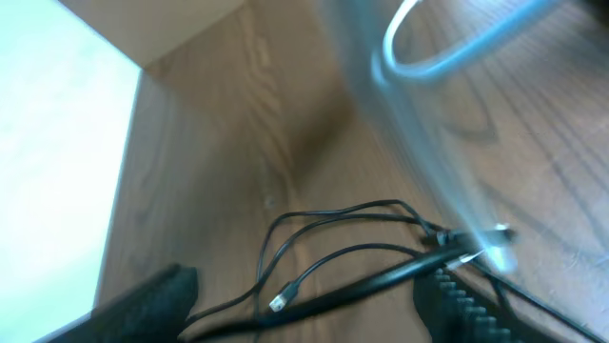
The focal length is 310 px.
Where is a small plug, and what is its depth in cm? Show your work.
Pixel: (288, 292)
Opposite edges: (273, 311), (296, 284)
Apparent span = √((296 - 273)² + (311 - 284)²) = 35 px
True span ≈ 3.6 cm
Depth = focal length × true span / apparent span = 310 × 3.6 / 35 = 31.9 cm
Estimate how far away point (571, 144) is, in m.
0.275
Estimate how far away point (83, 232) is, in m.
0.481
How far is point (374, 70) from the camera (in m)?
0.426
